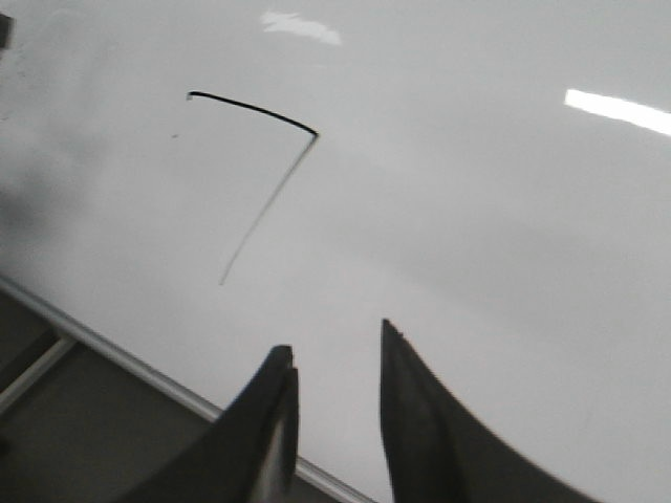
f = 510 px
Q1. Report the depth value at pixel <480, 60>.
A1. It's roughly 33.1 centimetres from the lens.

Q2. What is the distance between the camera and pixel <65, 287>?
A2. Pixel <65, 287> sits about 57.0 centimetres away.

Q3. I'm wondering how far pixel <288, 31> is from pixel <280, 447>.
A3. Just about 36.5 centimetres.

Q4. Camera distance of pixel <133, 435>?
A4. Estimated at 116.8 centimetres.

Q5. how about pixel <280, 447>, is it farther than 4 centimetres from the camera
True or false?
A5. true

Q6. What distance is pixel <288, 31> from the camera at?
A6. Roughly 39.4 centimetres.

